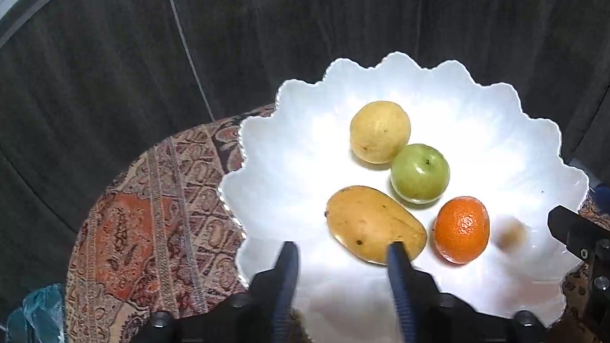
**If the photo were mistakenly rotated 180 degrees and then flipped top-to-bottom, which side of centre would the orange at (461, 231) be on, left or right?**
Left

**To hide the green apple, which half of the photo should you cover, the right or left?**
Right

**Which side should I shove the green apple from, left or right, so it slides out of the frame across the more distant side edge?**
Right

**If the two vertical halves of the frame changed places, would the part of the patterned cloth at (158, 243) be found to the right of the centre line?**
Yes

